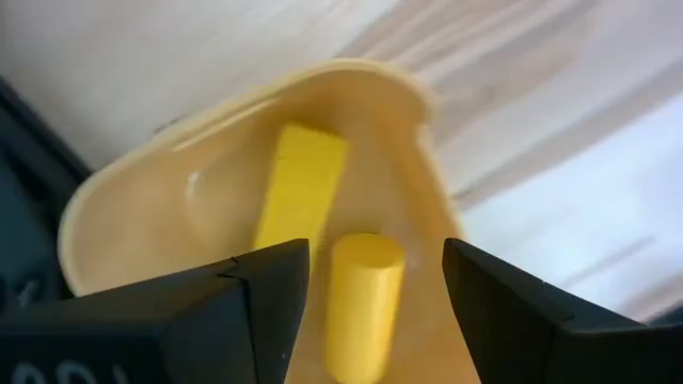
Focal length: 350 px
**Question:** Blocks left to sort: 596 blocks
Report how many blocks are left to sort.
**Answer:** There are 596 blocks left to sort.

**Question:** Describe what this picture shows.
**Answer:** Two dark gripper fingers reach over a tan container holding a yellow cylinder and a yellow rectangular block, on a pale streaked surface.

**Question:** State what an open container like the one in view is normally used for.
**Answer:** It is normally used for holding or storing small items.

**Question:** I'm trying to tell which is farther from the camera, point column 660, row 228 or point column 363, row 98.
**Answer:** Point column 660, row 228 is the farther one.

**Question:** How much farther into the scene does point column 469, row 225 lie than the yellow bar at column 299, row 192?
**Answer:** Point column 469, row 225 sits 3.7 cm further back.

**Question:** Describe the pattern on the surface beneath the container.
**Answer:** The surface has a streaky, wood-grain-like pattern in pale and brownish tones.

